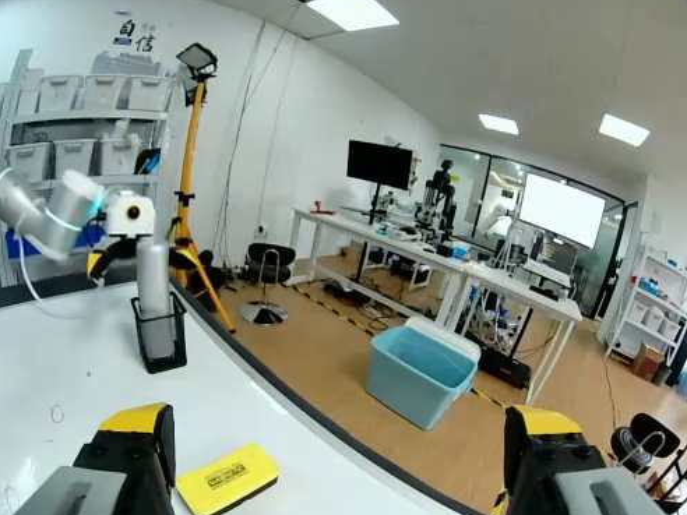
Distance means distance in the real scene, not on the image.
Kindly provide the distance between the spot at (242, 214) and the spot at (210, 278). No need to be exact. 1.0 metres
Depth to the spot at (504, 60), please. No need to be exact. 2.2 metres
Which is closer to the camera if you compare the spot at (210, 278) and the spot at (238, 211)? The spot at (210, 278)
What depth does the camera see the spot at (242, 214) at? No need to be exact. 2.8 metres
Give me the range from the camera to the spot at (279, 143). No need to be exact. 2.9 metres
